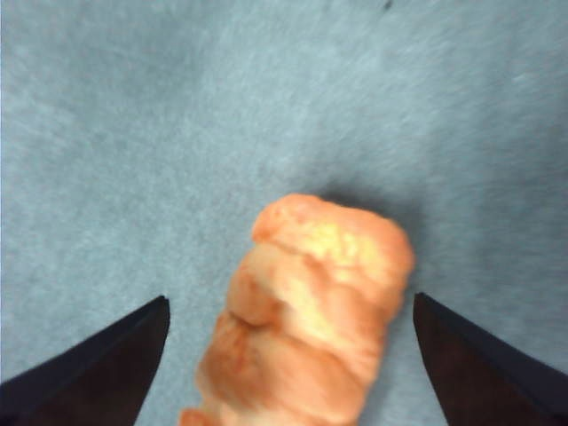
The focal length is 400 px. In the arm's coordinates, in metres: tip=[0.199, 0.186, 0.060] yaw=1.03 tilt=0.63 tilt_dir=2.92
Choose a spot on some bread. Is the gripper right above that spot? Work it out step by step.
Bread: at (311, 311)
Spot straight below the gripper: (294, 307)
Gap right in the picture: about 0.006 m
Gap up in the picture: about -0.001 m
Picture right, in the arm's axes = (cos(yaw), sin(yaw)) = (cos(1.03), sin(1.03)) = (0.515, 0.857)
Picture up, in the arm's axes = (-sin(yaw), cos(yaw)) = (-0.857, 0.515)
Move = gap right * picture right + gap up * picture up = 0.006 * (0.515, 0.857) + (-0.001) * (-0.857, 0.515) = (0.004, 0.005) m
Goal = tip + move = (0.199, 0.186) + (0.004, 0.005) = (0.203, 0.191) m
Length of the move = sqrt(0.004^2 + 0.005^2) = 0.006 m
Lined up (within 0.02 m)? 0.006 < 0.02, so yes
